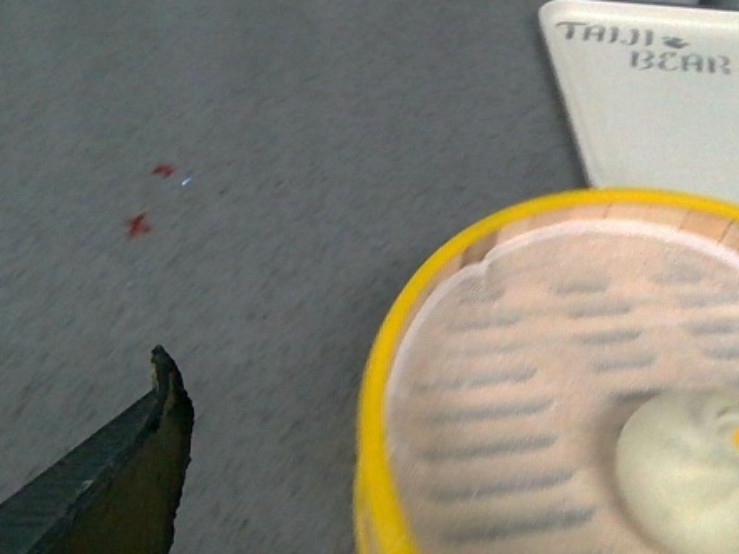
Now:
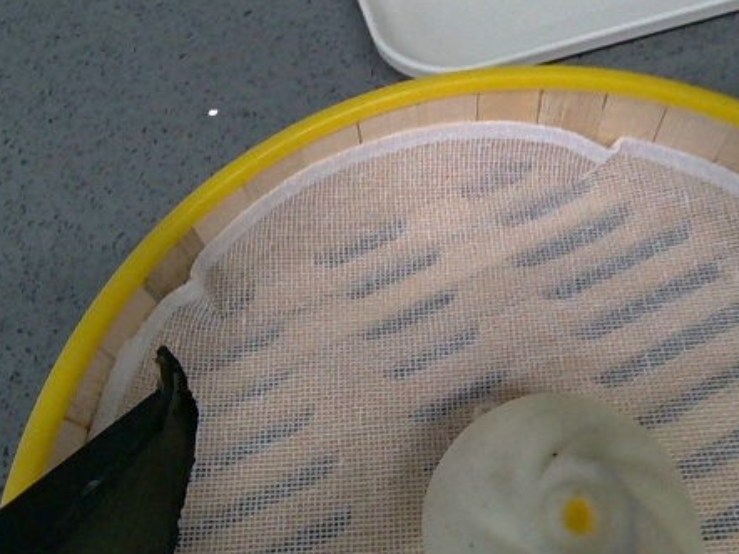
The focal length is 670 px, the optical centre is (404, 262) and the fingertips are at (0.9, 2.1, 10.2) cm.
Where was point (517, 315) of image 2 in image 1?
[682, 359]
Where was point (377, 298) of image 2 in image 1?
[586, 321]
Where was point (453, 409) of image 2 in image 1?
[634, 398]
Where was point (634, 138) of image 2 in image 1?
out of view
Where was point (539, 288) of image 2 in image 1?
[699, 348]
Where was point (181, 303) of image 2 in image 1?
[472, 275]
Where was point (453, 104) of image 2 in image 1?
[670, 213]
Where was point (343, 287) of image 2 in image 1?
[565, 308]
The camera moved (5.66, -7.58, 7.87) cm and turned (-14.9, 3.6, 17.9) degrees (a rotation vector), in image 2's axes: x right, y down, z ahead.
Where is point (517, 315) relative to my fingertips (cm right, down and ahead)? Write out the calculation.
In image 1: (682, 359)
Lens distortion: small
Without the rotation = (682, 359) rotated by (14.9, -3.6, -17.9) degrees = (626, 103)
Disparity in y = 103 − 315 = -212 px
Pixels from centre = 103 − 262 = -159 px
Depth = (focal length × move down − pixels from centre × move ahead) ÷ disparity = (670 × (-7.58) − (-159) × 7.87) ÷ (-212) = (-5078.6 − (-1251.33)) ÷ (-212) = -3827.27 ÷ (-212) = 18.1 cm
Right of the camera = (x − centre x) × depth ÷ focal length = (517 − 404) × 18.1 ÷ 670 = 3.1 cm
Down from the camera = (y − centre y) × depth ÷ focal length = (315 − 262) × 18.1 ÷ 670 = 1.4 cm
Offset = (right, down, depth) − fingertips = (3.1, 1.4, 18.1) − (0.9, 2.1, 10.2) = (2.2, -0.7, 7.9) cm
Between the fingers? no
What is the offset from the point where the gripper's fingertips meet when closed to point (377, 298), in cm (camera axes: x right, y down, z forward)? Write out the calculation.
In image 1: (586, 321)
Lens distortion: small
Without the rotation = (586, 321) rotated by (14.9, -3.6, -17.9) degrees = (527, 96)
Disparity in y = 96 − 298 = -202 px
Pixels from centre = 96 − 262 = -166 px
Depth = (focal length × move down − pixels from centre × move ahead) ÷ disparity = (670 × (-7.58) − (-166) × 7.87) ÷ (-202) = (-5078.6 − (-1306.42)) ÷ (-202) = -3772.18 ÷ (-202) = 18.7 cm
Right of the camera = (x − centre x) × depth ÷ focal length = (377 − 404) × 18.7 ÷ 670 = -0.8 cm
Down from the camera = (y − centre y) × depth ÷ focal length = (298 − 262) × 18.7 ÷ 670 = 1.0 cm
Offset = (right, down, depth) − fingertips = (-0.8, 1.0, 18.7) − (0.9, 2.1, 10.2) = (-1.7, -1.1, 8.5) cm
Between the fingers? no
